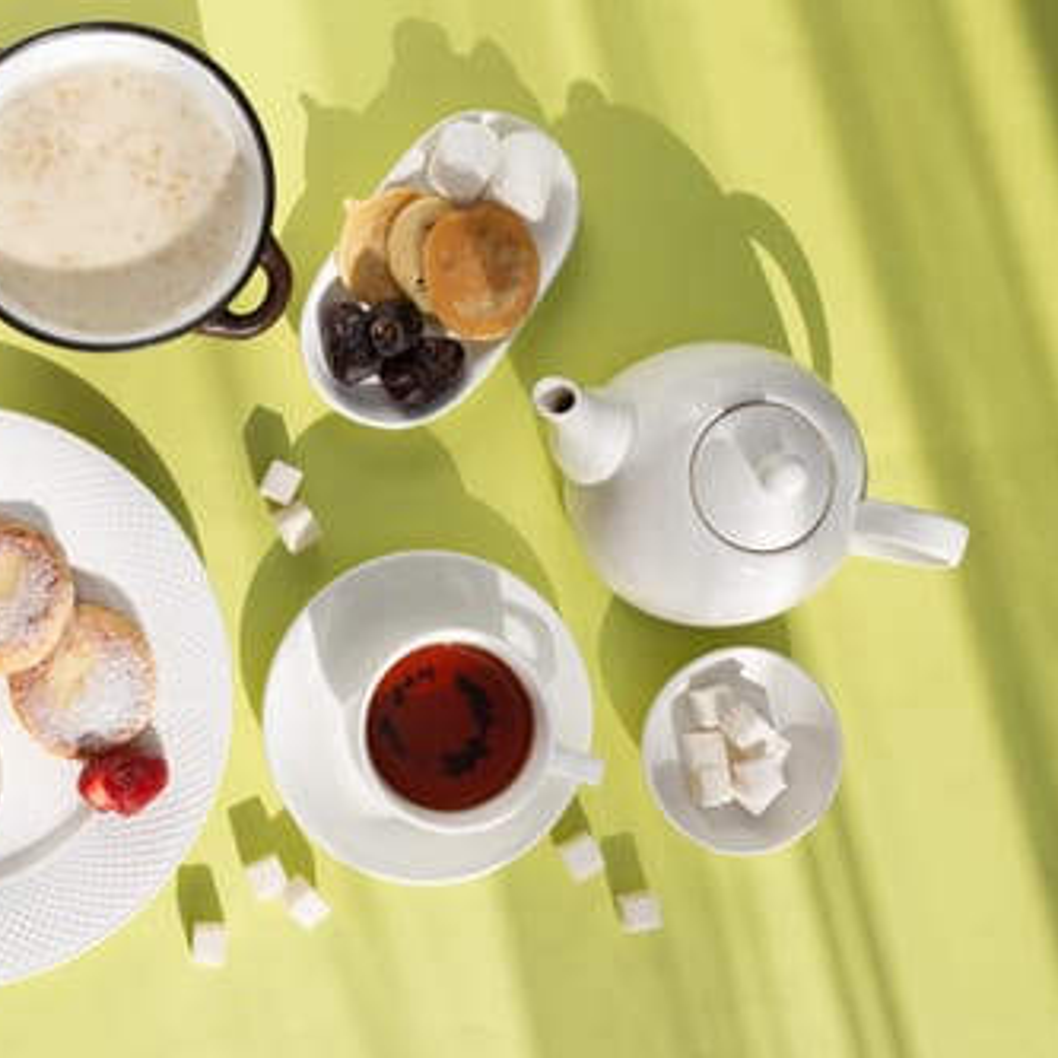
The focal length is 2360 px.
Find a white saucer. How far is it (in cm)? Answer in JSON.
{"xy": [347, 668], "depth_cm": 110.4}
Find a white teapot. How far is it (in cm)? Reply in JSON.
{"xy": [725, 484], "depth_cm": 101.6}
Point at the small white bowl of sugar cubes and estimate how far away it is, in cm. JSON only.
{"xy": [741, 751], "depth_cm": 110.4}
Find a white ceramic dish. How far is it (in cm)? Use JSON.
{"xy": [36, 811], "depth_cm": 110.6}
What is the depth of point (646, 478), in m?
1.04
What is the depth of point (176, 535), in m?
1.09
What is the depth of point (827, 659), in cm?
114.2
